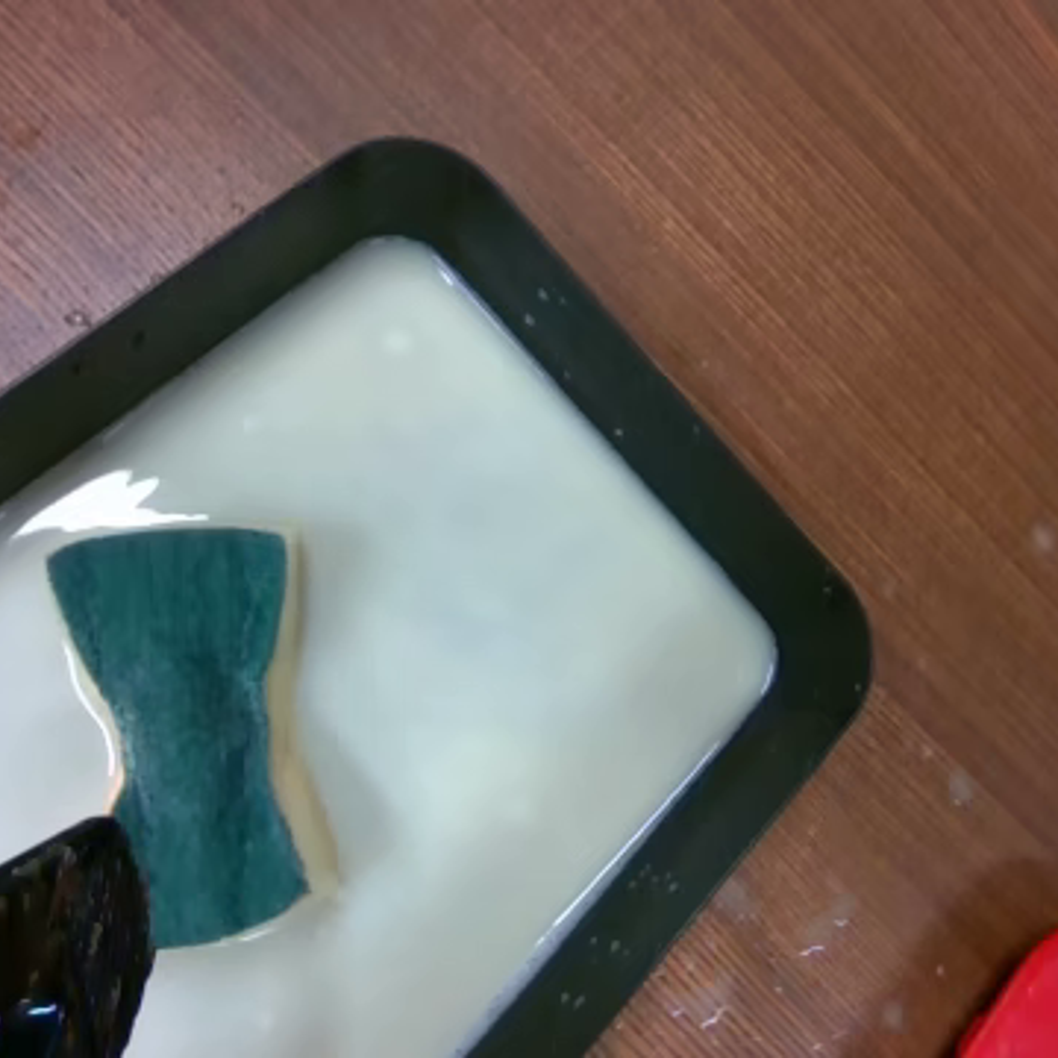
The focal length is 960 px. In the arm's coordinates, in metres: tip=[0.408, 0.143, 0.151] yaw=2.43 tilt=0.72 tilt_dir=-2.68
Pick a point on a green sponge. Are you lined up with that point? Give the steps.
Green sponge: at (180, 606)
Where the gripper would land, going straight down: (412, 777)
Error right in the picture ≈ -0.055 m
Error up in the picture ≈ 0.037 m
Picture right, in the arm's axes = (cos(yaw), sin(yaw)) = (cos(2.43), sin(2.43)) = (-0.757, 0.653)
Picture up, in the arm's axes = (-sin(yaw), cos(yaw)) = (-0.653, -0.757)
Move = error right × picture right + error up × picture up = -0.055 × (-0.757, 0.653) + 0.037 × (-0.653, -0.757) = (0.017, -0.064) m
New position = tip + move = (0.408, 0.143) + (0.017, -0.064) = (0.425, 0.079) m
Distance to move = √(0.017² + (-0.064)²) = 0.066 m
Lined up (within 0.02 m)? 0.066 ≥ 0.02, so no
